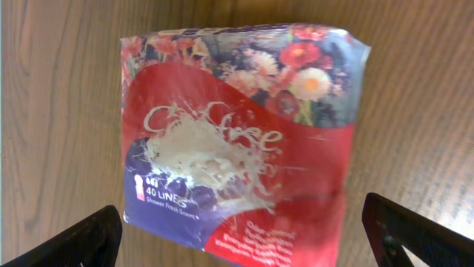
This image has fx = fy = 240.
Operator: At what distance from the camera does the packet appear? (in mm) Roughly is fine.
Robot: 109 mm
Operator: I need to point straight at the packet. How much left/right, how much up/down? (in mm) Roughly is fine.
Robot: 3 mm to the right and 41 mm up
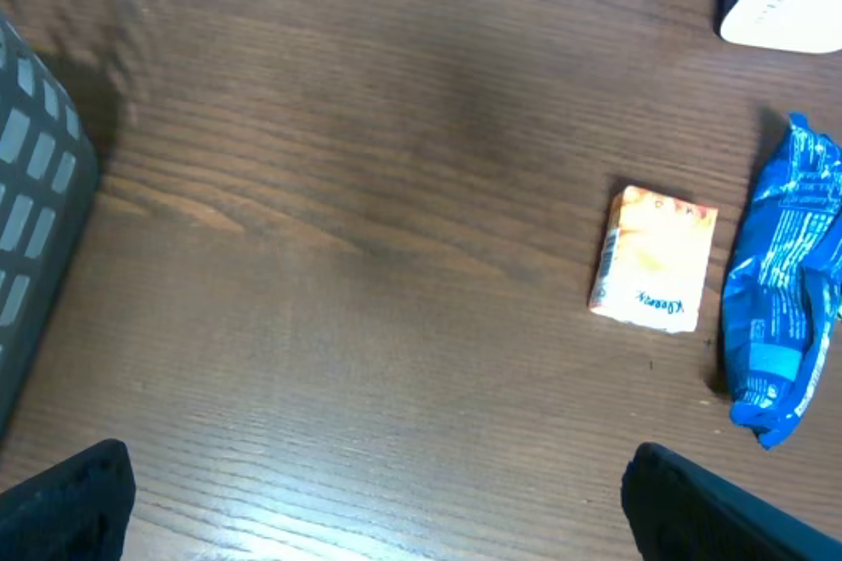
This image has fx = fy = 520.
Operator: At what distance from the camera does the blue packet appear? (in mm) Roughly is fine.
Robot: 301 mm
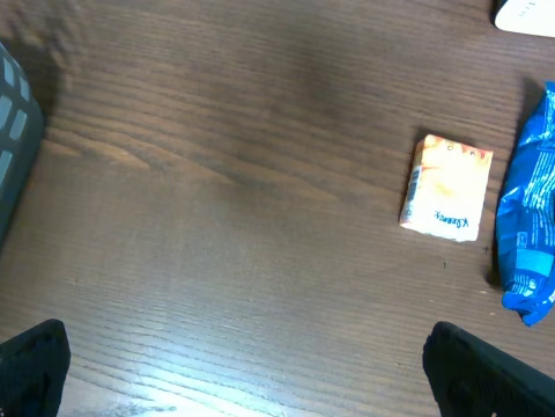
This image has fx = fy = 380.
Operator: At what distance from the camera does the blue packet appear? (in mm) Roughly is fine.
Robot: 301 mm
